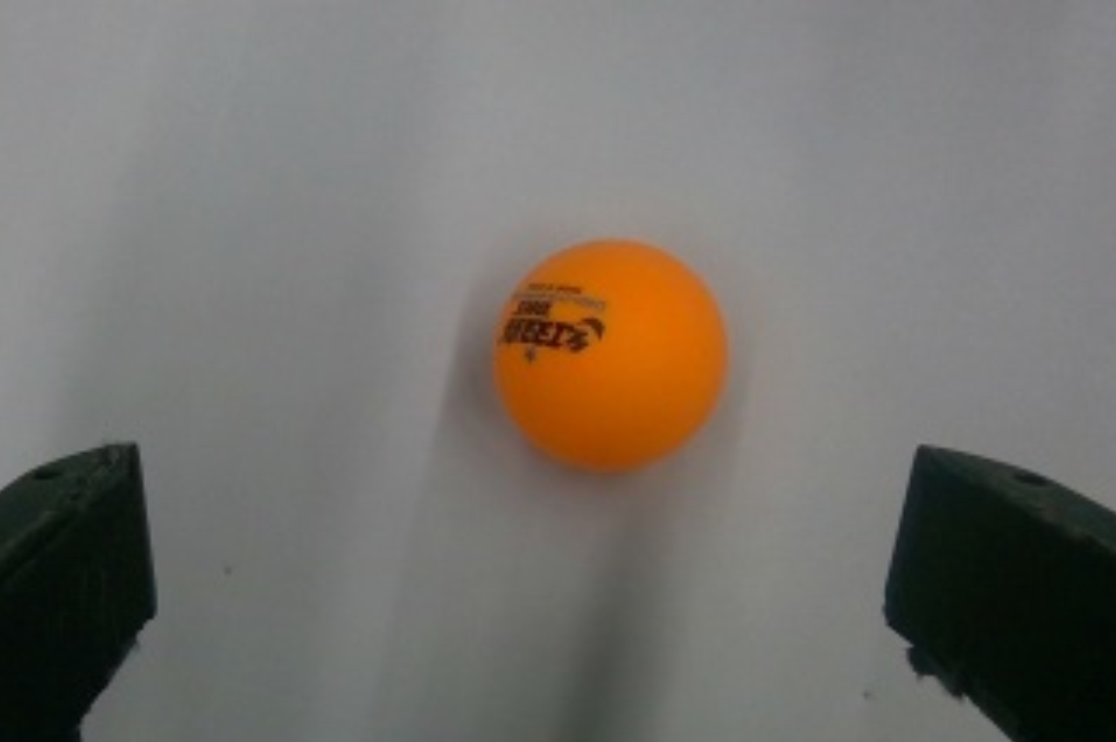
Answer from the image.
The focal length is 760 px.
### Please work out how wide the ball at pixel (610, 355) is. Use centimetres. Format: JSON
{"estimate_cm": 3.8}

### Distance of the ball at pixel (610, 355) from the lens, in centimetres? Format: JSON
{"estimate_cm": 11.8}

